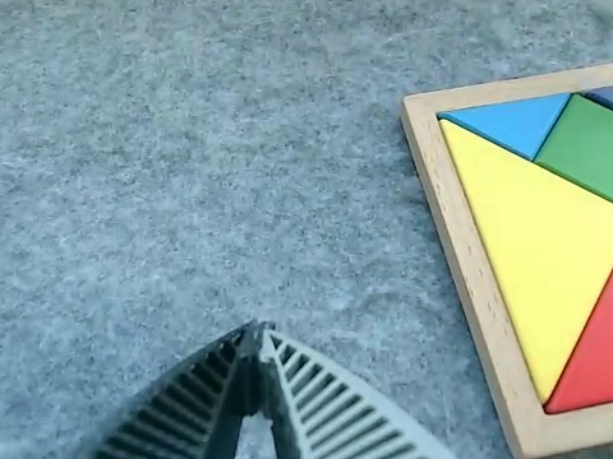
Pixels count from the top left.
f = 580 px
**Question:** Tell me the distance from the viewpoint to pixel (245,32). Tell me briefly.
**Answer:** About 8.8in from the camera.

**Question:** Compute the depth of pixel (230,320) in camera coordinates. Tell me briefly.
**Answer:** Around 6.8in.

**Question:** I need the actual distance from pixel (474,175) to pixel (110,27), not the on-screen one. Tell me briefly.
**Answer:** About 5.9in apart.

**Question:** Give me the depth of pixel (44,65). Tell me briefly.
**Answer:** The depth is 8.5in.

